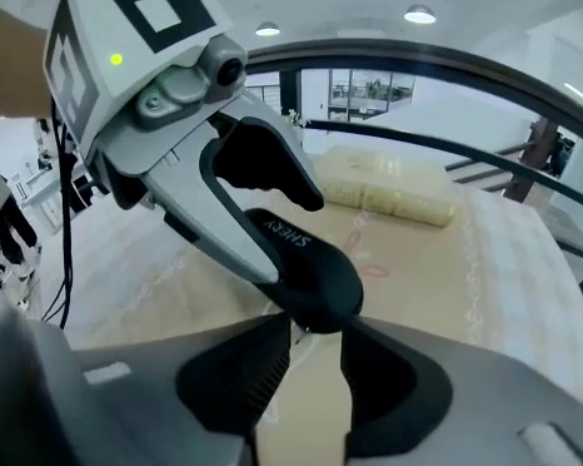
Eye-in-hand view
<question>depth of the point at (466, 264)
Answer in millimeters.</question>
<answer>167 mm</answer>
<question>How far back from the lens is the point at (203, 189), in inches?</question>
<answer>3.5 in</answer>
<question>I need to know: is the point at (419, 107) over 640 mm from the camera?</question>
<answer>yep</answer>
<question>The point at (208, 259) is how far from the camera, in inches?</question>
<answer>8.7 in</answer>
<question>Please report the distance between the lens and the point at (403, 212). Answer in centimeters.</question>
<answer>22.9 cm</answer>
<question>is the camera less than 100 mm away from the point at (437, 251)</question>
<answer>nope</answer>
